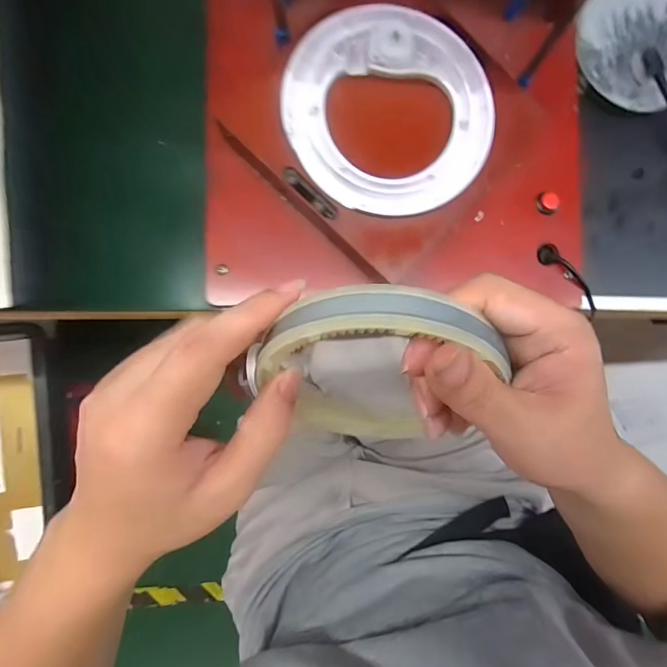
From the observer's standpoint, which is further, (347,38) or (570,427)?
(347,38)

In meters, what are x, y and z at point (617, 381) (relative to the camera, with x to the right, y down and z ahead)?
(0.651, 0.111, 0.819)

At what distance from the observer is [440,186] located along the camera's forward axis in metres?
0.25

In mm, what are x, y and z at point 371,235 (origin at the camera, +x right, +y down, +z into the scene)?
(26, -62, 249)

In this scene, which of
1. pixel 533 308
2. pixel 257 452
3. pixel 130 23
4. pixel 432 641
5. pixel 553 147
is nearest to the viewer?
pixel 533 308

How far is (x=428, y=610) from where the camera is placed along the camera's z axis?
11.79 inches

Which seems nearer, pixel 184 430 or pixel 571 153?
pixel 184 430

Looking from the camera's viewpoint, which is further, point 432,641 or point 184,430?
point 432,641

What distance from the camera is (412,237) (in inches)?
9.76

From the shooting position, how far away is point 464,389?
147 mm

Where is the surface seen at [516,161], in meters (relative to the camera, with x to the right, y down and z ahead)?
(0.139, -0.128, 0.282)

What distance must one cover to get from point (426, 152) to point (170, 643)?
1015mm

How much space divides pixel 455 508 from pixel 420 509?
1.54 inches

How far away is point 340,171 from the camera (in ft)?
0.83

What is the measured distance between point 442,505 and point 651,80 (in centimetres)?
45.8

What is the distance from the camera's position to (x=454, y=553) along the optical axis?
33.6 centimetres

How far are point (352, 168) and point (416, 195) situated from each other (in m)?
0.04

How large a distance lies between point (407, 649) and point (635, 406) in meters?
0.82

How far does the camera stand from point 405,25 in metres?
0.25

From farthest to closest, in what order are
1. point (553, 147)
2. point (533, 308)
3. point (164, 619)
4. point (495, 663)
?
point (164, 619)
point (553, 147)
point (495, 663)
point (533, 308)

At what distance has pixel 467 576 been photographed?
12.10 inches

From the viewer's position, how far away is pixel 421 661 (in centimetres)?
23.6

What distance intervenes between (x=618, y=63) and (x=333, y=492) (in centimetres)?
50.5
